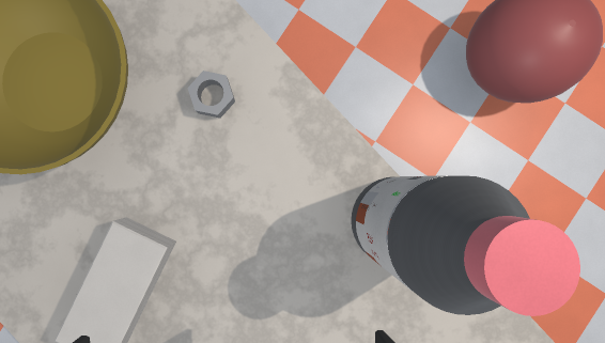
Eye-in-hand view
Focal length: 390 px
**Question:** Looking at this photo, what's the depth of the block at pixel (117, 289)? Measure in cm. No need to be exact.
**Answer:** 23

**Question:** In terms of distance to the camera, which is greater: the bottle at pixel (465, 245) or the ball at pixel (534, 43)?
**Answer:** ball

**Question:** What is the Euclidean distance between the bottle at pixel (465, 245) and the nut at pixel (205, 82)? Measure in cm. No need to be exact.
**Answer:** 18

